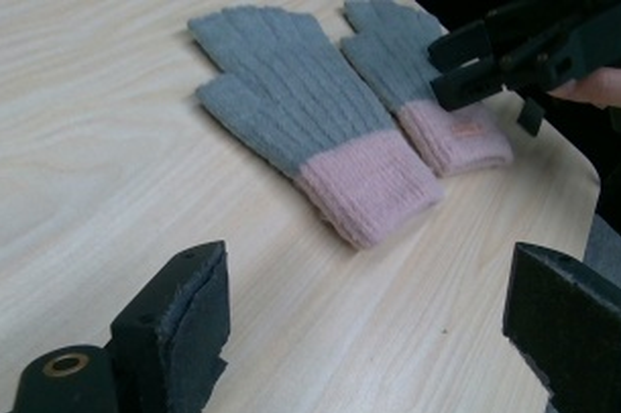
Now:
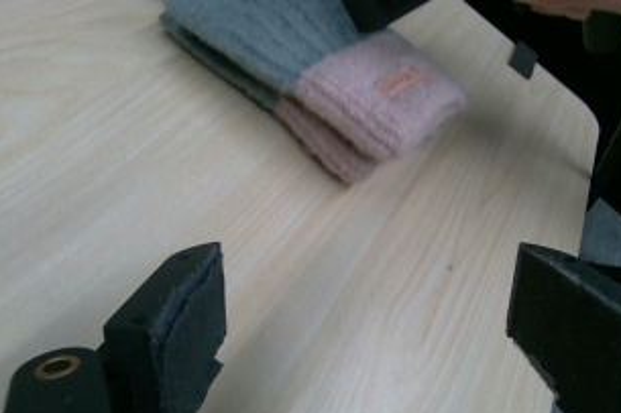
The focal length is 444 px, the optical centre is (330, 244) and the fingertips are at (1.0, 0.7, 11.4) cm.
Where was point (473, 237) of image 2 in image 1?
[468, 301]
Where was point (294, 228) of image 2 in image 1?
[303, 296]
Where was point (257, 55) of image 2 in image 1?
[268, 144]
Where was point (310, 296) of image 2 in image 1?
[315, 360]
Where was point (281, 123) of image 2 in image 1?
[300, 191]
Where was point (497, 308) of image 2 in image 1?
[486, 370]
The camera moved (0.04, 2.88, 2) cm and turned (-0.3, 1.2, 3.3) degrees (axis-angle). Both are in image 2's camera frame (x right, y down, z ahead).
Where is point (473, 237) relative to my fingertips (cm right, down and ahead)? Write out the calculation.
In image 1: (468, 301)
Lens distortion: small
Without the rotation = (468, 301) rotated by (0.3, -1.2, -3.3) degrees = (461, 291)
Disparity in y = 291 - 237 = 54 px
Pixels from centre = 291 - 244 = 47 px
Depth = (focal length · move down - pixels from centre · move ahead) / disparity = (444 · 2.88 - 47 · 2) / 54 = (1278.72 - 94) / 54 = 1184.72 / 54 = 21.9 cm
Right of the camera = (x - centre x) · depth / focal length = (473 - 330) · 21.9 / 444 = 7.1 cm
Down from the camera = (y - centre y) · depth / focal length = (237 - 244) · 21.9 / 444 = -0.3 cm
Offset = (right, down, depth) - fingertips = (7.1, -0.3, 21.9) - (1.0, 0.7, 11.4) = (6.1, -1.0, 10.5) cm
Between the fingers? no
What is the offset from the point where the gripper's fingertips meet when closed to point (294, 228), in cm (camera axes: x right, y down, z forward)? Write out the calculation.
In image 1: (303, 296)
Lens distortion: small
Without the rotation = (303, 296) rotated by (0.3, -1.2, -3.3) degrees = (297, 295)
Disparity in y = 295 - 228 = 67 px
Pixels from centre = 295 - 244 = 51 px
Depth = (focal length · move down - pixels from centre · move ahead) / disparity = (444 · 2.88 - 51 · 2) / 67 = (1278.72 - 102) / 67 = 1176.72 / 67 = 17.6 cm
Right of the camera = (x - centre x) · depth / focal length = (294 - 330) · 17.6 / 444 = -1.4 cm
Down from the camera = (y - centre y) · depth / focal length = (228 - 244) · 17.6 / 444 = -0.6 cm
Offset = (right, down, depth) - fingertips = (-1.4, -0.6, 17.6) - (1.0, 0.7, 11.4) = (-2.4, -1.3, 6.2) cm
Between the fingers? no
